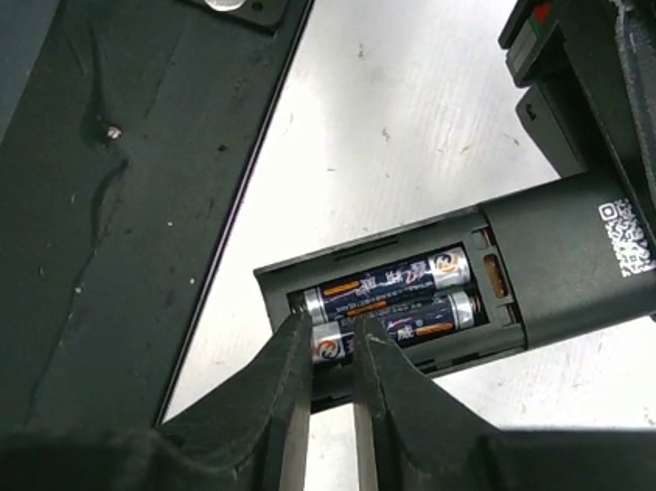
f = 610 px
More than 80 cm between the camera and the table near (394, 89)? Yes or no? no
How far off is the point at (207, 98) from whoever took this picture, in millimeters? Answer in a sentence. Relative to the camera, the point at (207, 98) sits at a depth of 359 mm.
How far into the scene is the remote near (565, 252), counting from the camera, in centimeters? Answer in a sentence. Looking through the camera, the remote near (565, 252) is about 14.6 cm away.
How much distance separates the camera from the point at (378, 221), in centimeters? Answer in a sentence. The camera sees the point at (378, 221) at a depth of 35.5 cm.
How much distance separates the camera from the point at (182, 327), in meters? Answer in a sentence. The point at (182, 327) lies at roughly 0.340 m from the camera.
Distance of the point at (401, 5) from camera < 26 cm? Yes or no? no
